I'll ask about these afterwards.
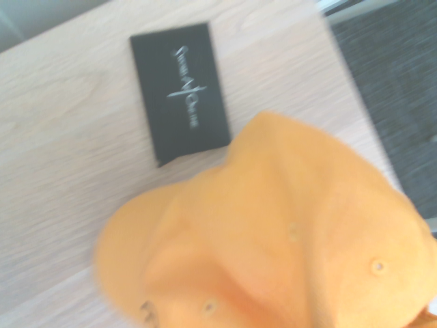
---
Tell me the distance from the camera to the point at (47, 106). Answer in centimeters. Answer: 32.2 centimeters
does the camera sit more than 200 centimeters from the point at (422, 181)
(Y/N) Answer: N
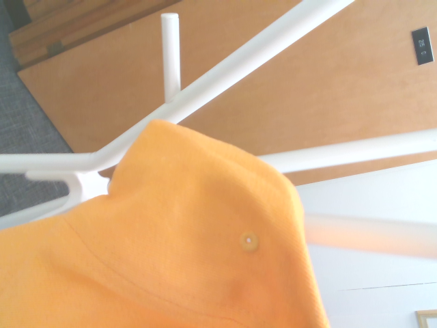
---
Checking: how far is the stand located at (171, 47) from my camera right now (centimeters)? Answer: 30.2 centimeters
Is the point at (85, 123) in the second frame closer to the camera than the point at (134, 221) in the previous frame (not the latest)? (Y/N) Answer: N
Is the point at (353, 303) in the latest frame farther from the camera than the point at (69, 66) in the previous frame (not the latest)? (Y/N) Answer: Y
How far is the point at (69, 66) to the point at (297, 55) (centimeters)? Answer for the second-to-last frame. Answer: 18.5 centimeters
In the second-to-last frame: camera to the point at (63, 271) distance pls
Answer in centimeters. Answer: 32.2 centimeters
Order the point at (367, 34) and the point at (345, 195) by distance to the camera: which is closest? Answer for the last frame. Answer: the point at (367, 34)
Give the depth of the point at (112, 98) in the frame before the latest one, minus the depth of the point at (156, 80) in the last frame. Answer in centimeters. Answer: -133.6 centimeters
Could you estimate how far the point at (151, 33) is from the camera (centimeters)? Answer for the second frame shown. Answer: 157.0 centimeters
